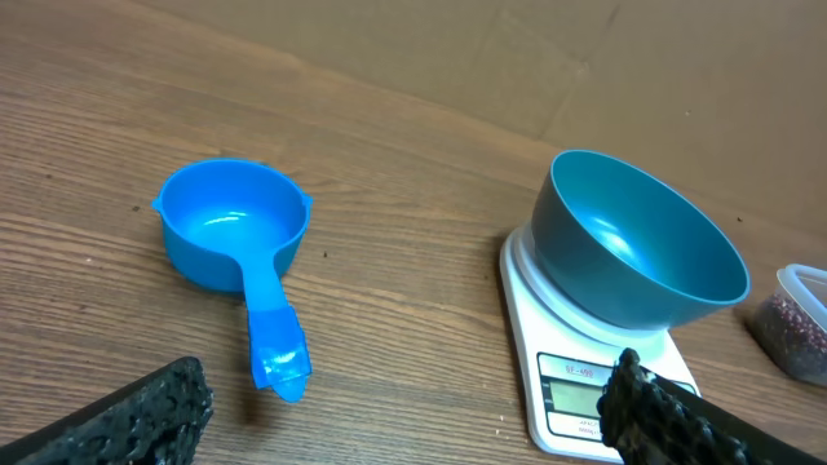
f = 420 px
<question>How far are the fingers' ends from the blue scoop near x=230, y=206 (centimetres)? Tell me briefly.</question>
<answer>My estimate: 24.9 cm.</answer>
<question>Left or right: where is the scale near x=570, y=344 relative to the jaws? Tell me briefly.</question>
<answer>From what I can see, right.</answer>
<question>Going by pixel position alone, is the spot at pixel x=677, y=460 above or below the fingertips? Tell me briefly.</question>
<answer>In the photo, the spot at pixel x=677, y=460 is below the fingertips.</answer>
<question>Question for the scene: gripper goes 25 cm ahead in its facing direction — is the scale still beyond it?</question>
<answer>no</answer>
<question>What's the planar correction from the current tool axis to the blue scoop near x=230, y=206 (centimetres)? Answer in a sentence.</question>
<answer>It's 13.2 cm left and 4.2 cm down in the gripper's frame.</answer>
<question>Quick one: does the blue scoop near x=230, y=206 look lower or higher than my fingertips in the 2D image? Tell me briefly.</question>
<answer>In the 2D image, the blue scoop near x=230, y=206 appears higher than the fingertips.</answer>
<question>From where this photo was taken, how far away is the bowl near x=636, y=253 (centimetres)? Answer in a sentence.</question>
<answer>It's roughly 39.4 cm from the lens.</answer>
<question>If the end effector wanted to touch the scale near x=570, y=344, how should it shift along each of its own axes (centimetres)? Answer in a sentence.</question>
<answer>In the tool frame, the offset from the fingertips to the scale near x=570, y=344 is 11.5 cm right, 13.7 cm down and 17.1 cm forward.</answer>
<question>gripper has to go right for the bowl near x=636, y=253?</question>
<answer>yes</answer>
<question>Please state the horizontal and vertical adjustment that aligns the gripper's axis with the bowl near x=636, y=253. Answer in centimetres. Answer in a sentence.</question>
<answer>Aligning the claw with the bowl near x=636, y=253 in the gripper's own frame takes 20.8 cm right and 11.8 cm down.</answer>
